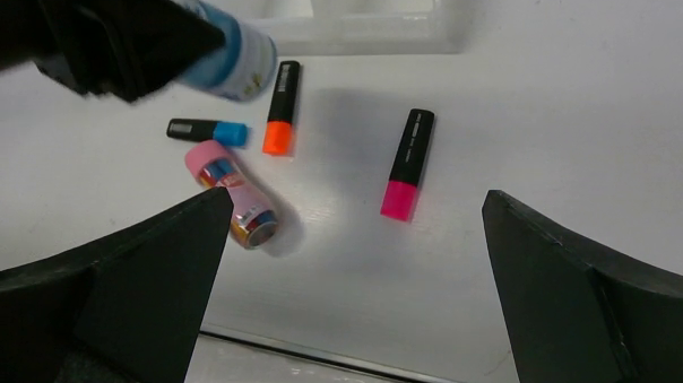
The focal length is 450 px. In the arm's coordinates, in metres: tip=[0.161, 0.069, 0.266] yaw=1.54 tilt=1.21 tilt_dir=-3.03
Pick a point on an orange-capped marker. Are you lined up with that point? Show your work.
Orange-capped marker: pixel (281, 109)
Spot straight below the gripper: (467, 253)
Gap right in the image ≈ -0.180 m
Gap up in the image ≈ 0.148 m
Image right, in the arm's axes = (cos(yaw), sin(yaw)) = (cos(1.54), sin(1.54)) = (0.031, 1.000)
Image up, in the arm's axes = (-sin(yaw), cos(yaw)) = (-1.000, 0.031)
Move = gap right * image right + gap up * image up = -0.180 * (0.031, 1.000) + 0.148 * (-1.000, 0.031) = (-0.154, -0.175) m
New position = tip + move = (0.161, 0.069) + (-0.154, -0.175) = (0.007, -0.106) m
Length of the move = sqrt((-0.154)^2 + (-0.175)^2) = 0.233 m
Lined up (within 0.02 m)? 0.233 >= 0.02, so no
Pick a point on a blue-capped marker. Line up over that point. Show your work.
Blue-capped marker: pixel (207, 130)
Spot straight below the gripper: (467, 253)
Gap right in the image ≈ -0.269 m
Gap up in the image ≈ 0.133 m
Image right, in the arm's axes = (cos(yaw), sin(yaw)) = (cos(1.54), sin(1.54)) = (0.031, 1.000)
Image up, in the arm's axes = (-sin(yaw), cos(yaw)) = (-1.000, 0.031)
Move = gap right * image right + gap up * image up = -0.269 * (0.031, 1.000) + 0.133 * (-1.000, 0.031) = (-0.141, -0.265) m
New position = tip + move = (0.161, 0.069) + (-0.141, -0.265) = (0.020, -0.196) m
Length of the move = sqrt((-0.141)^2 + (-0.265)^2) = 0.300 m
Already lined up (within 0.02 m)? 0.300 >= 0.02, so no
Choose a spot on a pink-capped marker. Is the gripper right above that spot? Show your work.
Pink-capped marker: pixel (407, 162)
Spot straight below the gripper: (467, 253)
Gap right in the image ≈ -0.047 m
Gap up in the image ≈ 0.081 m
Image right, in the arm's axes = (cos(yaw), sin(yaw)) = (cos(1.54), sin(1.54)) = (0.031, 1.000)
Image up, in the arm's axes = (-sin(yaw), cos(yaw)) = (-1.000, 0.031)
Move = gap right * image right + gap up * image up = -0.047 * (0.031, 1.000) + 0.081 * (-1.000, 0.031) = (-0.082, -0.044) m
New position = tip + move = (0.161, 0.069) + (-0.082, -0.044) = (0.079, 0.025) m
Length of the move = sqrt((-0.082)^2 + (-0.044)^2) = 0.093 m
Lined up (within 0.02 m)? 0.093 >= 0.02, so no
